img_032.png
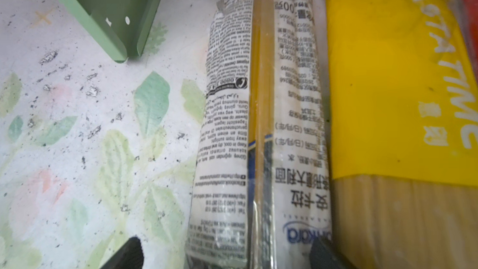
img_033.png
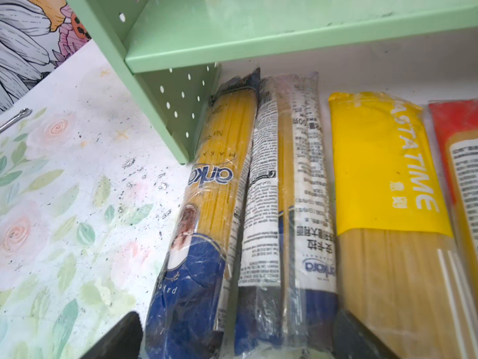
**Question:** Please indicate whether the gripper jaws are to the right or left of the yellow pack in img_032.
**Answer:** left

